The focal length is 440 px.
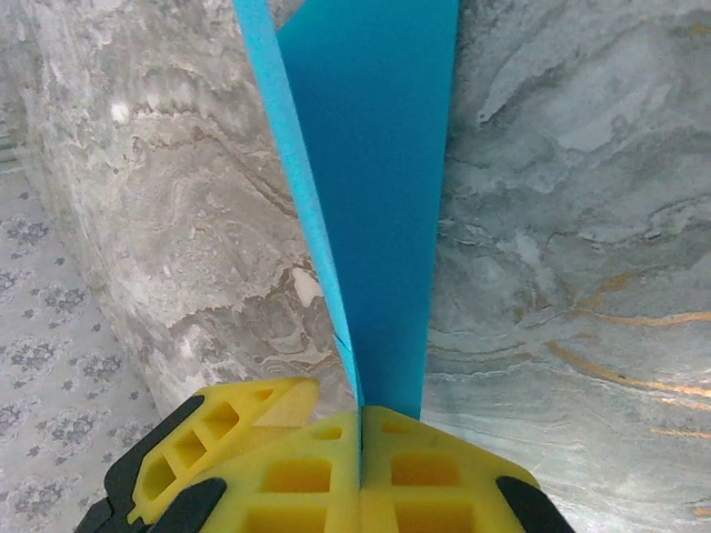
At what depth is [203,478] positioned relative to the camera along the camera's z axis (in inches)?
2.55

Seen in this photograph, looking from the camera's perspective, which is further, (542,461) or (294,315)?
(294,315)

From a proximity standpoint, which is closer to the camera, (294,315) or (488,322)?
(488,322)

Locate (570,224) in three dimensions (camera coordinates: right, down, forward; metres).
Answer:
(0.048, -0.010, 0.098)

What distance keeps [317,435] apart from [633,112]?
8.4cm

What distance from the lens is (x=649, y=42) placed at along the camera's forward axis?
0.075 meters

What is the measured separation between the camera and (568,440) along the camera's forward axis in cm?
12.1

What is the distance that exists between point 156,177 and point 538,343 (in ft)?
0.783

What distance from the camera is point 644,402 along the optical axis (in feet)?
0.332

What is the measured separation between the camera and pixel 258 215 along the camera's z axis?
0.195 meters

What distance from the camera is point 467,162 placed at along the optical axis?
0.110m

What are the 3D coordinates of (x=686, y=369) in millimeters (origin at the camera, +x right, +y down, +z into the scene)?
(70, 22, 92)

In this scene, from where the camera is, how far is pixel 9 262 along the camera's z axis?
2.004ft

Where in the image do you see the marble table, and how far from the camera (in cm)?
(578, 222), 9.6 cm

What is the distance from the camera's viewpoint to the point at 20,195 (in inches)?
25.34

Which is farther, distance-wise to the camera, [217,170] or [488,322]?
[217,170]

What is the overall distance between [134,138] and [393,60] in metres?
0.223

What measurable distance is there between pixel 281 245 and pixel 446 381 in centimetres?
9.0
